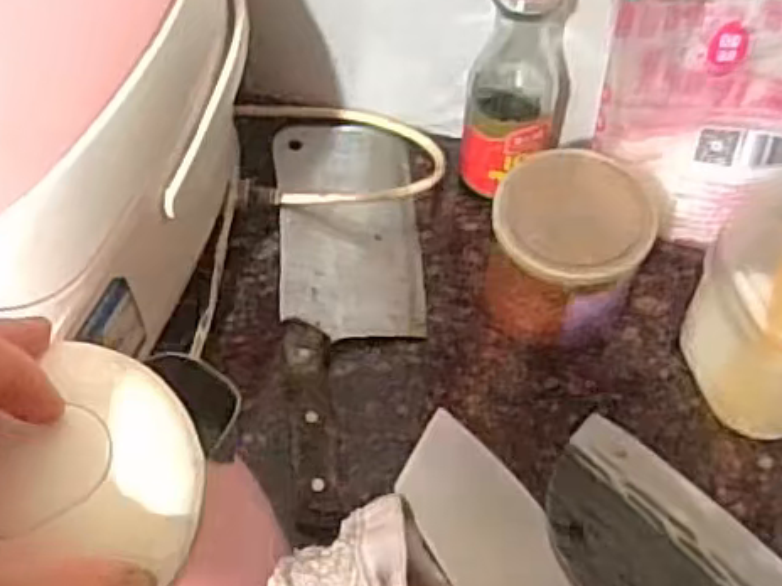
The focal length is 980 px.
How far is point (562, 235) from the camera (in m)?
0.524
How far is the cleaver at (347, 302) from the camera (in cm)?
59.4
